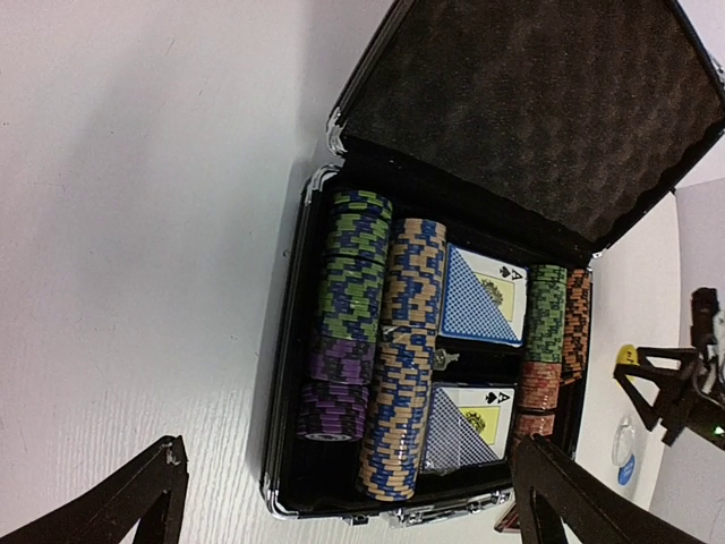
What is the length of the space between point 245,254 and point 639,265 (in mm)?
563

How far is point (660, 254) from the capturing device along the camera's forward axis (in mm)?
533

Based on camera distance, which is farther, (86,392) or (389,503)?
(389,503)

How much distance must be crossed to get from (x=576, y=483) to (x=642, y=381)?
563 millimetres

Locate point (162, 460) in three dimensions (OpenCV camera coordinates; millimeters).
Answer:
(-47, 48, 80)

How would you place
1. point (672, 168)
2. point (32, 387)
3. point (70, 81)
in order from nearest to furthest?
1. point (32, 387)
2. point (70, 81)
3. point (672, 168)

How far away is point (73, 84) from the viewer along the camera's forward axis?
0.186m

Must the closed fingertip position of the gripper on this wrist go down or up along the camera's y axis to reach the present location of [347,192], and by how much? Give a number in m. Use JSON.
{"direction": "up", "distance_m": 0.095}

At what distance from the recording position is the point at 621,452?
407 mm

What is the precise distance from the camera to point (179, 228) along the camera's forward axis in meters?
0.213

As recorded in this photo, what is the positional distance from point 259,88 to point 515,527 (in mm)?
448

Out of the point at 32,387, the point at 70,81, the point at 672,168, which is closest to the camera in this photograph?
the point at 32,387

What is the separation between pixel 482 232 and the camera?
0.267 meters

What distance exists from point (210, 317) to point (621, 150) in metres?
0.327

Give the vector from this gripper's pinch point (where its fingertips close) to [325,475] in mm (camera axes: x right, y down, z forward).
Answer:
(-16, 78, 124)

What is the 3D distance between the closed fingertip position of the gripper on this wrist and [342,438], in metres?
0.128

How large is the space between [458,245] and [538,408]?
0.493 feet

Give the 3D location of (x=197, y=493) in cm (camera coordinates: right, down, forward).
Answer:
(-9.5, 14.0, 19.6)

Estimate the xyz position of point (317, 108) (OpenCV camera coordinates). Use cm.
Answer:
(-2.5, -11.4, 26.3)

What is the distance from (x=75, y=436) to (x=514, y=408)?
315 mm

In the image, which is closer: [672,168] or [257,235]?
[257,235]

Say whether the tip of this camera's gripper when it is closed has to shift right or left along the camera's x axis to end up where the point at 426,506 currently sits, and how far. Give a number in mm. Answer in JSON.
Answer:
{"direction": "right", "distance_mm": 51}

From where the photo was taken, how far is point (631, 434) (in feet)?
1.390

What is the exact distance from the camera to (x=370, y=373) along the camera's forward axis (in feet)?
0.700

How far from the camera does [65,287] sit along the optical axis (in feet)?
0.585

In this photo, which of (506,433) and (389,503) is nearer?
(389,503)

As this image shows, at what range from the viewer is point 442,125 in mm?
228
